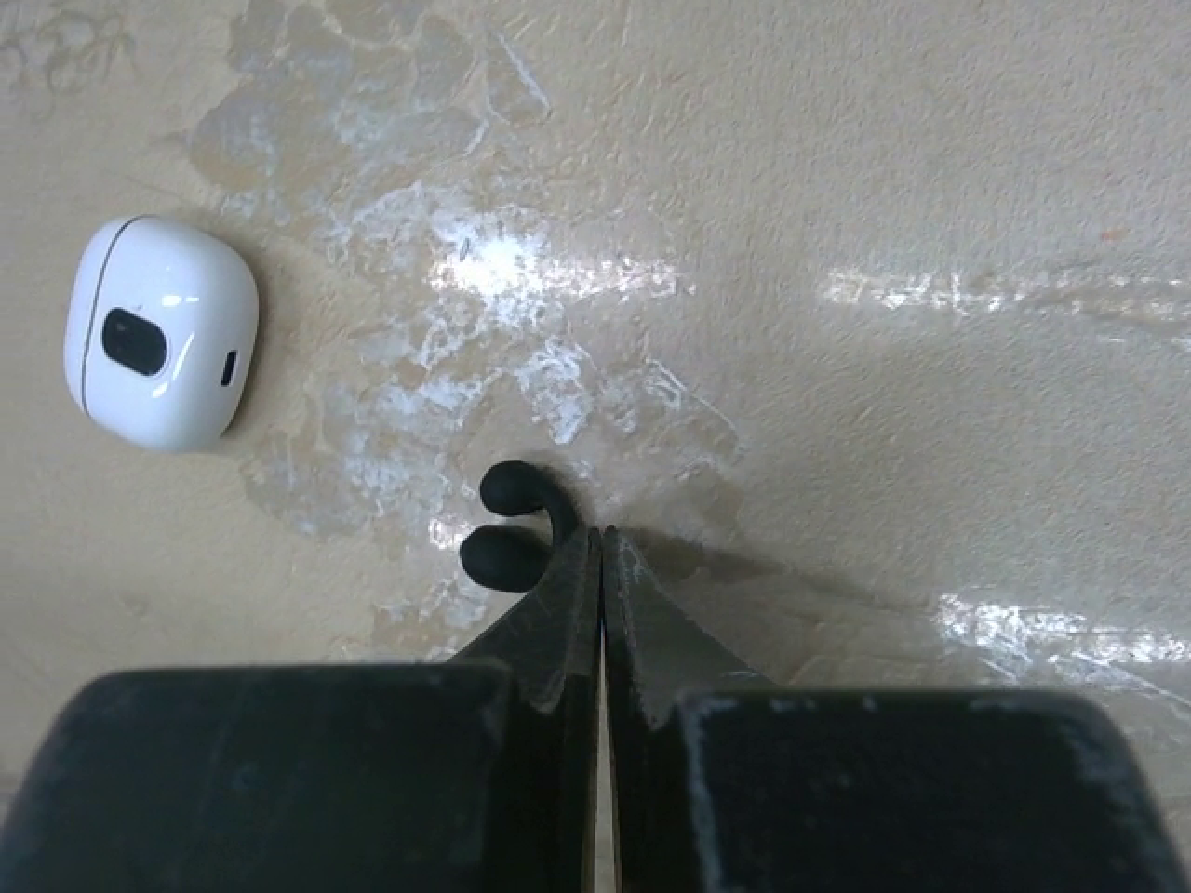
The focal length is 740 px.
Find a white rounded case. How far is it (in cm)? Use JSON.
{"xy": [159, 333], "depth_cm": 16.0}
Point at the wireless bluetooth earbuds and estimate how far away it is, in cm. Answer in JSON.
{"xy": [497, 551], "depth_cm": 15.7}
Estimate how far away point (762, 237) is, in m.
0.137
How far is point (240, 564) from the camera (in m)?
0.189
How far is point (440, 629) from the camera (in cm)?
17.0
